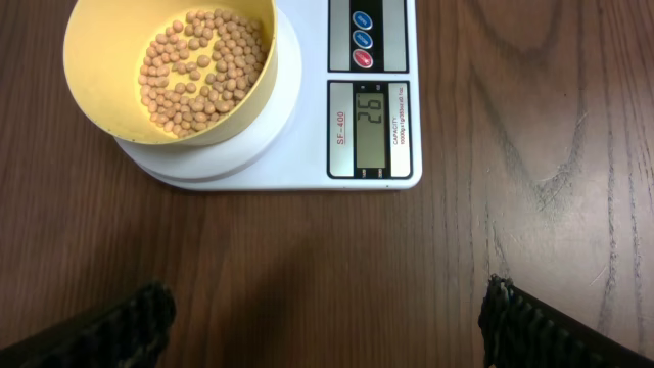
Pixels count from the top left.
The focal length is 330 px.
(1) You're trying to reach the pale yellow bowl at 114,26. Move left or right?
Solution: left
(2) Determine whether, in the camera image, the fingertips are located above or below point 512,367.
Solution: above
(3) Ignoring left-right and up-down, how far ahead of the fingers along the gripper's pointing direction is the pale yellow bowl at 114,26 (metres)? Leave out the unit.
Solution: 0.150
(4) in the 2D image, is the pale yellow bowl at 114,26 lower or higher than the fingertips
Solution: higher
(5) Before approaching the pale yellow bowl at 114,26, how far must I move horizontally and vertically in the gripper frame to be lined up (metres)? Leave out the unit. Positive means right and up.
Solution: [-0.130, 0.071]
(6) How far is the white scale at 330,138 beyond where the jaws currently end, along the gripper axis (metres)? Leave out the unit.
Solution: 0.139
